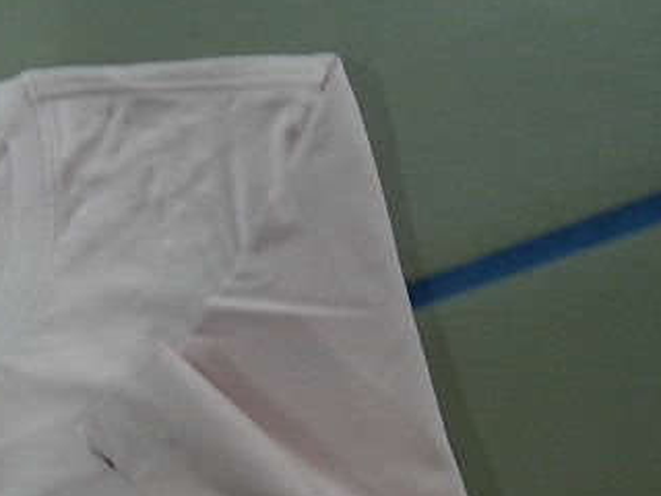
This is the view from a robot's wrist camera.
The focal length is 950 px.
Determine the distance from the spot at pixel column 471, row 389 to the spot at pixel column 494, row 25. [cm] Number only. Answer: 12.7
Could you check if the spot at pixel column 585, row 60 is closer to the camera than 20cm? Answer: no
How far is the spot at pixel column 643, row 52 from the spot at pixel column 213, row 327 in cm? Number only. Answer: 18.0
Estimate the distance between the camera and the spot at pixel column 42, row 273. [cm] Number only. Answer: 39.0
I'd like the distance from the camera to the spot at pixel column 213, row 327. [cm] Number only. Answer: 36.5
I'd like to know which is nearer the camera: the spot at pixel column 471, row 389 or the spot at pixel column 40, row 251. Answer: spot at pixel column 471, row 389
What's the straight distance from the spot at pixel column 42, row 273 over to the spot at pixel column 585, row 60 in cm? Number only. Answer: 22.5
